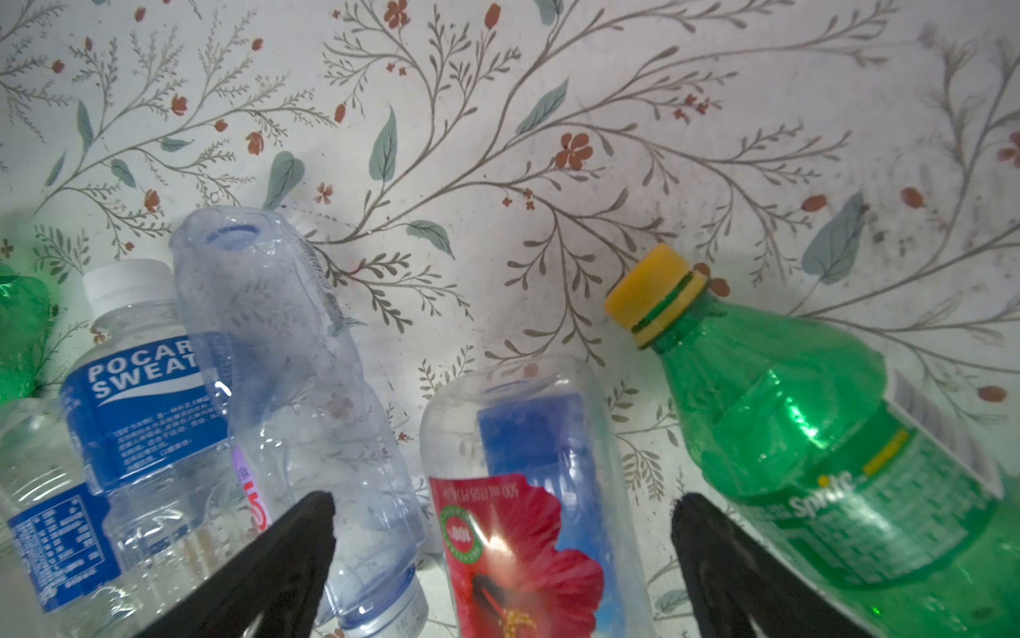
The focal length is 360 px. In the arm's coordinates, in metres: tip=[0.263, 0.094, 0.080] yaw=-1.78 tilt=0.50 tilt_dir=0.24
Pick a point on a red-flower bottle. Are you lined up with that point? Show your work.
Red-flower bottle: pixel (519, 525)
Going straight down, the gripper lands at: (514, 501)
Offset right in the image ~ 0.001 m
Offset up in the image ~ -0.007 m
Image right, in the arm's axes = (cos(yaw), sin(yaw)) = (cos(-1.78), sin(-1.78)) = (-0.208, -0.978)
Image up, in the arm's axes = (-sin(yaw), cos(yaw)) = (0.978, -0.208)
Move = offset right * image right + offset up * image up = 0.001 * (-0.208, -0.978) + (-0.007) * (0.978, -0.208) = (-0.007, 0.000) m
New position = tip + move = (0.263, 0.094) + (-0.007, 0.000) = (0.256, 0.094) m
Distance to move = sqrt((-0.007)**2 + 0.000**2) = 0.007 m
Lined up (within 0.02 m)? 0.007 < 0.02, so yes
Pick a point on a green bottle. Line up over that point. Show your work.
Green bottle: pixel (816, 442)
Going straight down, the gripper lands at: (514, 501)
Offset right in the image ~ 0.079 m
Offset up in the image ~ 0.019 m
Image right, in the arm's axes = (cos(yaw), sin(yaw)) = (cos(-1.78), sin(-1.78)) = (-0.208, -0.978)
Image up, in the arm's axes = (-sin(yaw), cos(yaw)) = (0.978, -0.208)
Move = offset right * image right + offset up * image up = 0.079 * (-0.208, -0.978) + 0.019 * (0.978, -0.208) = (0.002, -0.081) m
New position = tip + move = (0.263, 0.094) + (0.002, -0.081) = (0.265, 0.013) m
Distance to move = sqrt(0.002**2 + (-0.081)**2) = 0.081 m
Lined up before moving (within 0.02 m)? 0.081 >= 0.02, so no
